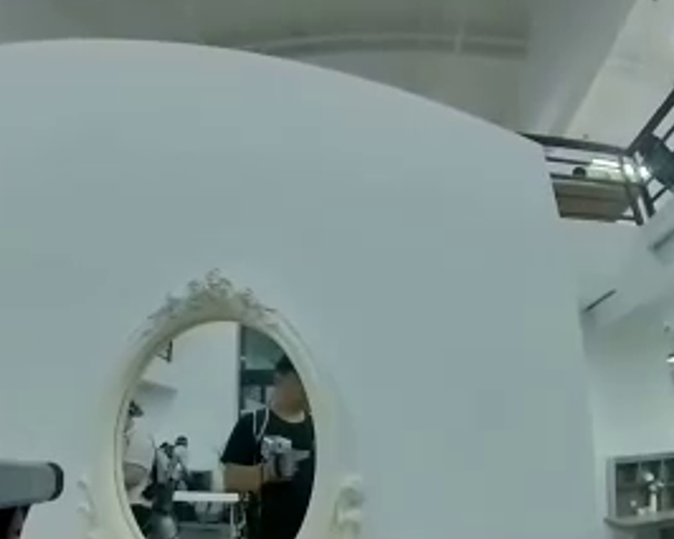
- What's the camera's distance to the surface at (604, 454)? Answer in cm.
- Approximately 297.8 centimetres
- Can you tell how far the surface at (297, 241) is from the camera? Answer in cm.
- Approximately 88.2 centimetres
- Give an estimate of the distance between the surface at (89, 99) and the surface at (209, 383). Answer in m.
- Approximately 1.095 metres
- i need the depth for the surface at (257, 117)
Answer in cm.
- Approximately 107.8 centimetres
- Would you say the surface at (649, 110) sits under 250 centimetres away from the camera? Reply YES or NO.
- NO
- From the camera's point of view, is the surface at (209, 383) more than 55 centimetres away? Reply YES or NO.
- YES
